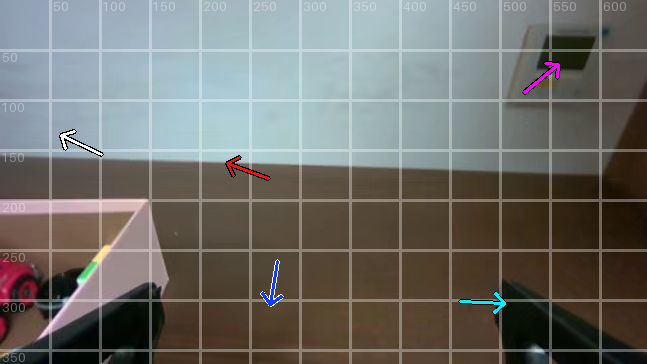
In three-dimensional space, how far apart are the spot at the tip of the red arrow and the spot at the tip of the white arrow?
Approx. 12.7 in.

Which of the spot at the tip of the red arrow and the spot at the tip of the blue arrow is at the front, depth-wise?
The spot at the tip of the blue arrow.

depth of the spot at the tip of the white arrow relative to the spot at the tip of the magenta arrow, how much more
Approx. 3.3 in.

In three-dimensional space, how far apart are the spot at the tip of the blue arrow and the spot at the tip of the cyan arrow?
Approx. 11.0 in.

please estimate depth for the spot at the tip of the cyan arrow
Approx. 3.5 in.

